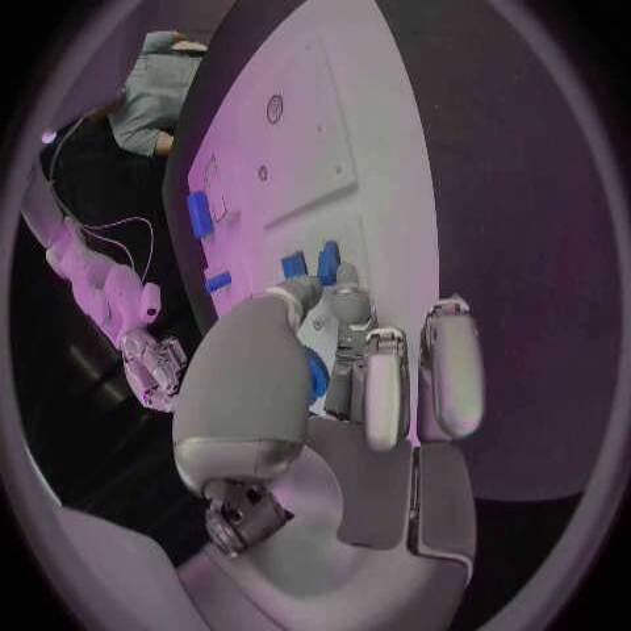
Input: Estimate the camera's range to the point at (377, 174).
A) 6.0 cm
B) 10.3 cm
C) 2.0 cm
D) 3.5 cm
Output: B
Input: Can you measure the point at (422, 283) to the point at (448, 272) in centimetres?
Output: 2.0 cm
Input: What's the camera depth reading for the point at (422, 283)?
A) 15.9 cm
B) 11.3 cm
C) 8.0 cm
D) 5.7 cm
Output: B
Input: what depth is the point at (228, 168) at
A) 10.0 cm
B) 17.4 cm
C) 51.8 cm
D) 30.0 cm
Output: B
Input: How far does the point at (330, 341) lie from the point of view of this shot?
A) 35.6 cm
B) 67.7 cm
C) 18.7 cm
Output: C
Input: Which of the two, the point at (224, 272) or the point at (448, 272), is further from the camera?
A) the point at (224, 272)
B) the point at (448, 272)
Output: A
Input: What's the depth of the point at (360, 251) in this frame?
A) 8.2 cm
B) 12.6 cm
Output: B
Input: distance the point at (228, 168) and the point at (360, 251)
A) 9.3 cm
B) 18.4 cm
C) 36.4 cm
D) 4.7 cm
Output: B
